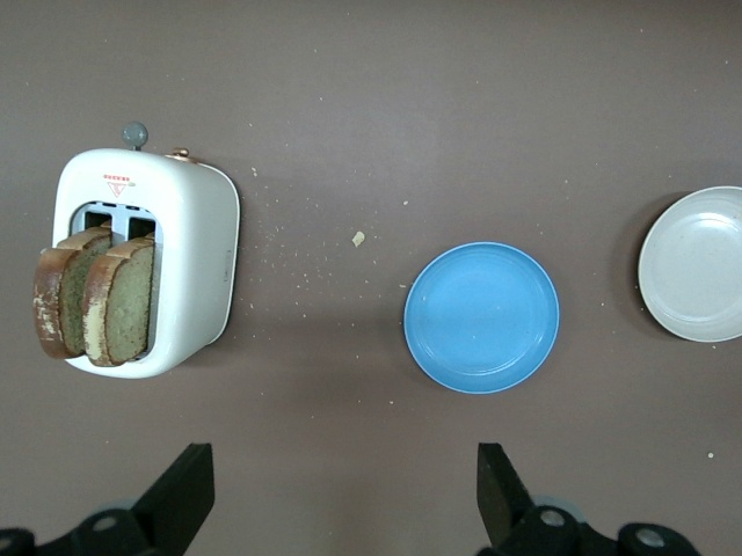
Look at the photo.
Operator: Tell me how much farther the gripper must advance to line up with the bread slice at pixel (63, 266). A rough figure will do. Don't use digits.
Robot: Twenty centimetres.
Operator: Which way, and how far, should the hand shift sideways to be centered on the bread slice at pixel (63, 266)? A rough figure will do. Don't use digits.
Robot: Twenty-four centimetres left.
